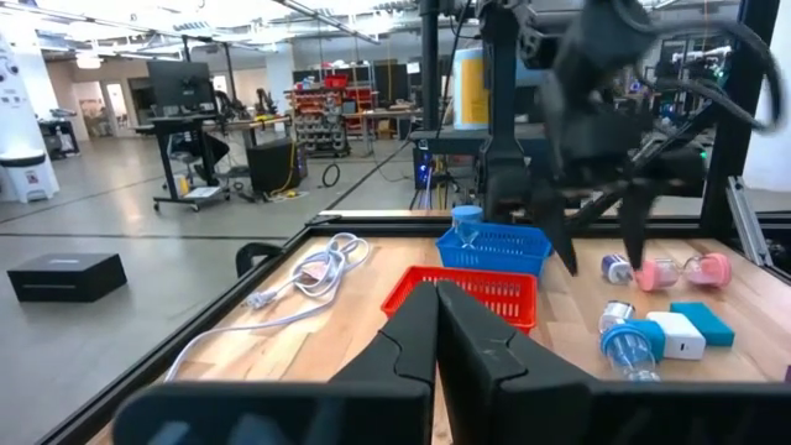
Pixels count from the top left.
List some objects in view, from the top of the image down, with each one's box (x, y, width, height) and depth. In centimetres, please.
1. computer monitor: [147, 61, 71, 54]; 349.7 cm
2. standing desk: [151, 114, 79, 97]; 345.9 cm
3. black box: [246, 137, 62, 56]; 437.4 cm
4. yellow container: [174, 174, 16, 23]; 415.3 cm
5. white power strip cable: [164, 232, 206, 150]; 59.3 cm
6. black box: [7, 253, 120, 49]; 237.6 cm
7. red plastic basket: [381, 266, 157, 69]; 46.8 cm
8. teal box: [670, 302, 65, 45]; 40.0 cm
9. white charger: [646, 312, 60, 48]; 38.2 cm

